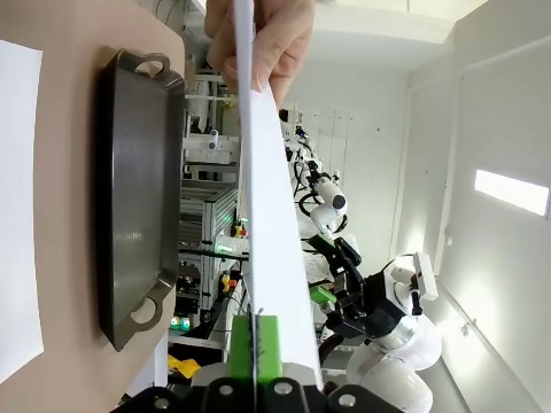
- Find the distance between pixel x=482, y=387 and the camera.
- 8.5 feet.
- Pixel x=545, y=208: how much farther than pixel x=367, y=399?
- 6.8 feet.
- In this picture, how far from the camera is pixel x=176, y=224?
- 2.4 feet.
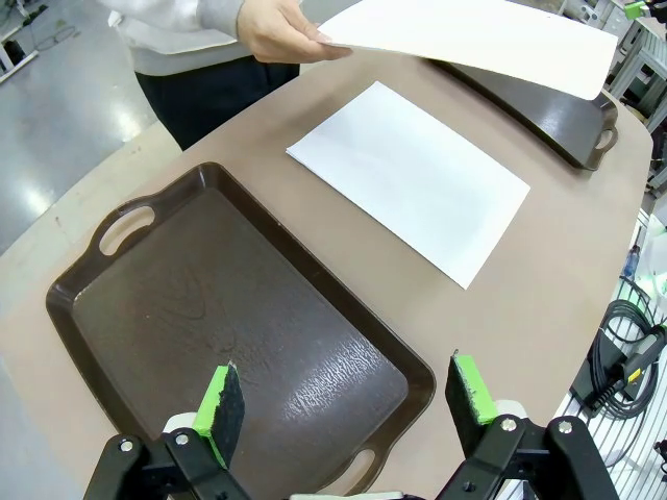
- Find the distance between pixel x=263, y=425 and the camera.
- 1.2 feet.
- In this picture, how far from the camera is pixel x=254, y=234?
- 1.4 feet.
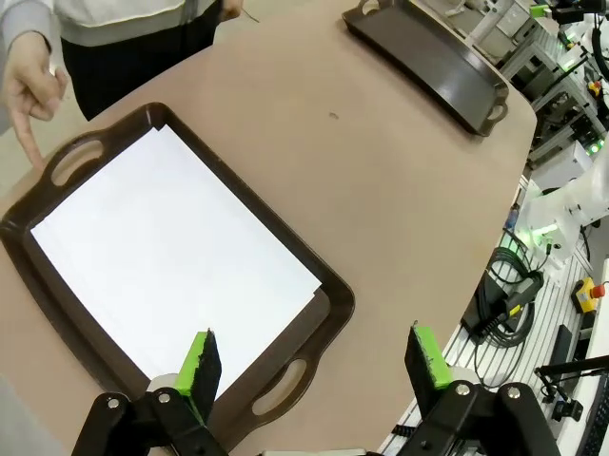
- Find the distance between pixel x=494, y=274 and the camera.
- 2.3 feet.
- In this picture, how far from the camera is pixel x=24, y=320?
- 1.0 feet.
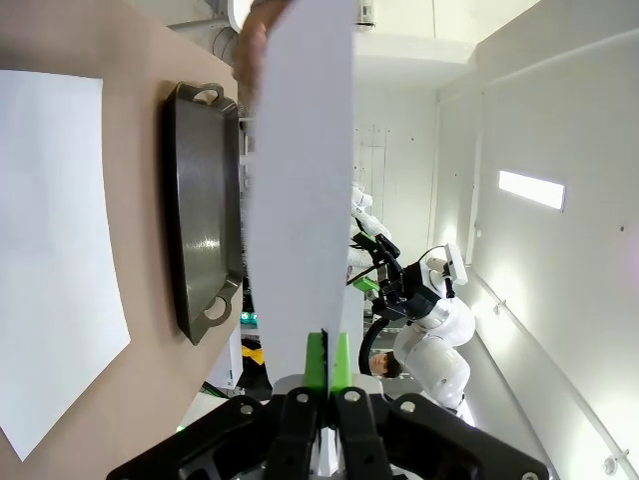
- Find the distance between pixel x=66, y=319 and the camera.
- 0.9 feet.
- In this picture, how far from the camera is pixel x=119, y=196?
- 1.2 feet.
